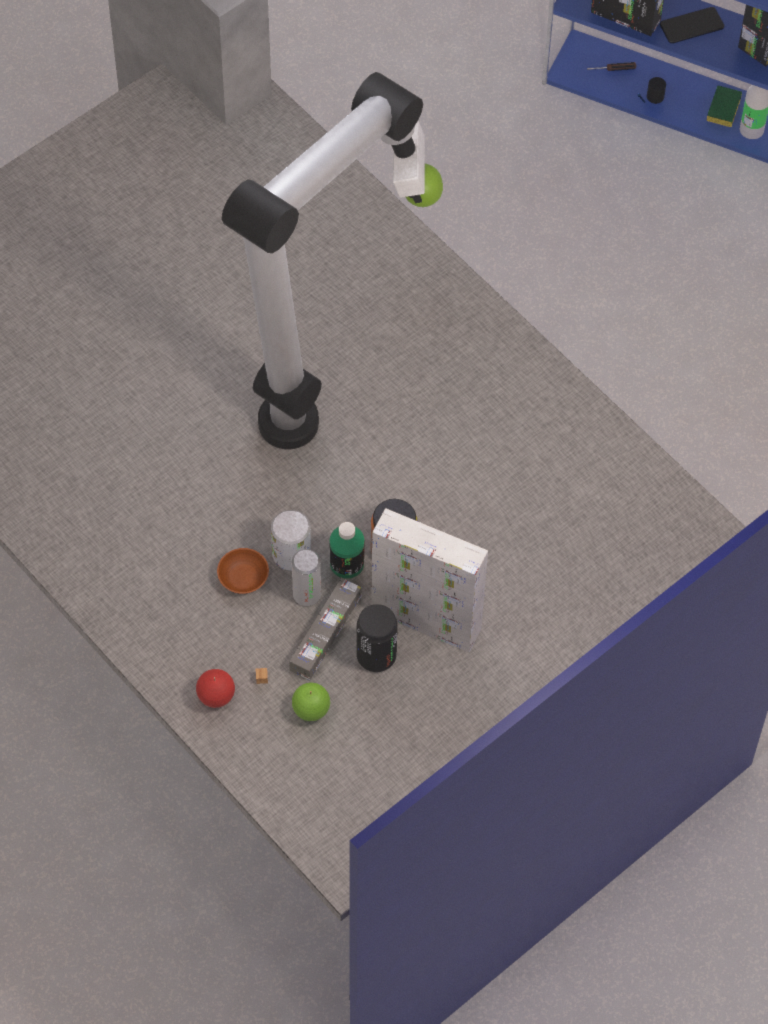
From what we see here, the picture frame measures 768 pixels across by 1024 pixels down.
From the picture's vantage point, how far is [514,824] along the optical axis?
16.555 feet

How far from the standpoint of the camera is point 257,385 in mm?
5268

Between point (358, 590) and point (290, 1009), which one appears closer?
point (358, 590)

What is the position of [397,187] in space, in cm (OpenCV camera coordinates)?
(2.5, -60.3, 515.4)

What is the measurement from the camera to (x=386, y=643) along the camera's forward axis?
5045 mm

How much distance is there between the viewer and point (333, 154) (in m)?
4.867

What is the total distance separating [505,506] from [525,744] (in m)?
0.702

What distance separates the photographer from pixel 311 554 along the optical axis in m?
5.112

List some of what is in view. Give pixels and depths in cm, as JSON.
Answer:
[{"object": "jar", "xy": [376, 638], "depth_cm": 502.5}, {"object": "box", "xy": [325, 629], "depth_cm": 514.2}]

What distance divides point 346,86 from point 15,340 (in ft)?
5.551

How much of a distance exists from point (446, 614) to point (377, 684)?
0.623 feet

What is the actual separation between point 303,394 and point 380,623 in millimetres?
495

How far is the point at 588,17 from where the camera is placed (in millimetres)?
6648

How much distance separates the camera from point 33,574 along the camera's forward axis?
17.184 ft

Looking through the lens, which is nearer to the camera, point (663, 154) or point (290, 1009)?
point (290, 1009)

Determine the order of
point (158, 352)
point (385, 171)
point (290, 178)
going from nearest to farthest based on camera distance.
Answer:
point (290, 178)
point (158, 352)
point (385, 171)

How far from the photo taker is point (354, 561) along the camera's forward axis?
5188mm

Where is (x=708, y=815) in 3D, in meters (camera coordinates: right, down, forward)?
(0.693, 0.648, 5.925)
